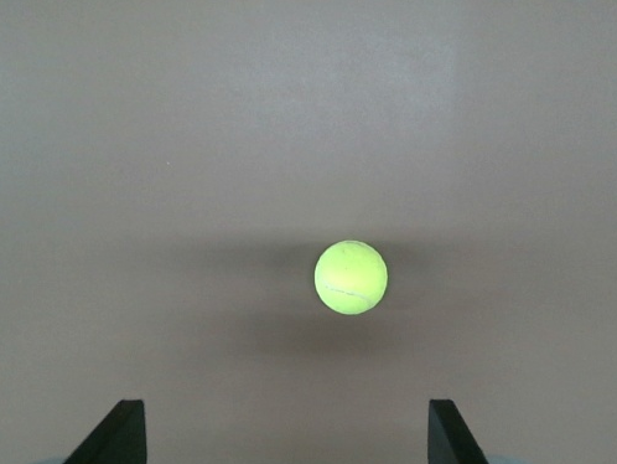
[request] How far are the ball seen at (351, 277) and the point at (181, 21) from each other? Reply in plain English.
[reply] It comes to 10.9 inches.
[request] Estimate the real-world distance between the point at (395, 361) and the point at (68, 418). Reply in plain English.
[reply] Around 13.6 inches, point to point.
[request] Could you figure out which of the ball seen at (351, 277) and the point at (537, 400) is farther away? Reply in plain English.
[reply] The point at (537, 400) is further.
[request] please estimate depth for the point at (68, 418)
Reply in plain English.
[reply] Close to 19.9 inches.
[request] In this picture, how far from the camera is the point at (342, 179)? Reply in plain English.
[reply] Roughly 17.8 inches.
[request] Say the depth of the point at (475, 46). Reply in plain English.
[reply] Roughly 16.8 inches.
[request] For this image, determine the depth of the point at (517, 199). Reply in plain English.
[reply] Roughly 17.6 inches from the viewpoint.
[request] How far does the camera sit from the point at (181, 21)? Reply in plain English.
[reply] About 17.2 inches.
